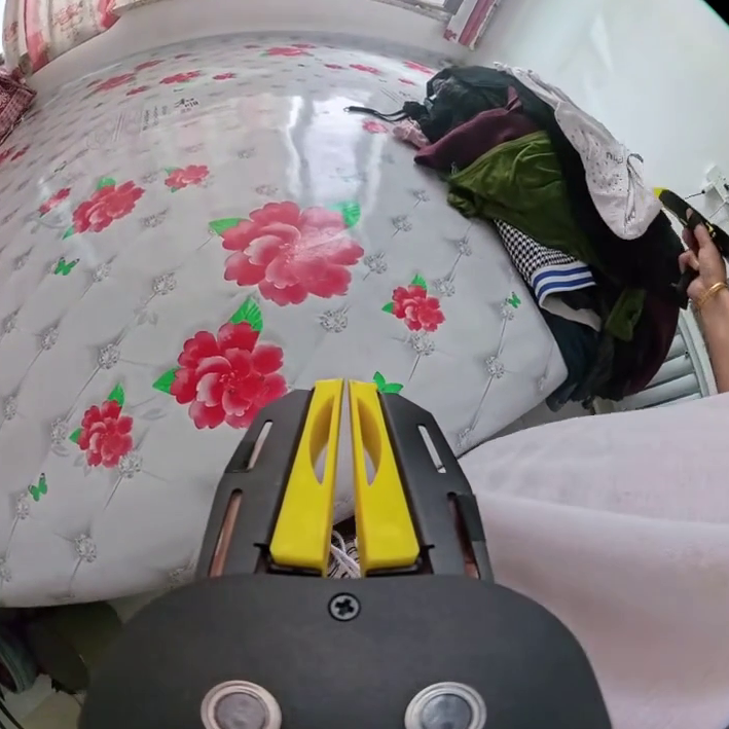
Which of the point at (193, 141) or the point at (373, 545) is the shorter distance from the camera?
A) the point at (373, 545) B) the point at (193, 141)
A) the point at (373, 545)
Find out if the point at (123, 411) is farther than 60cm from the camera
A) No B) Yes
A) No
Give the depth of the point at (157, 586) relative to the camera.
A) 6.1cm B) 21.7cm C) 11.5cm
B) 21.7cm
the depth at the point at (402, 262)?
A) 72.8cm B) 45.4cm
B) 45.4cm
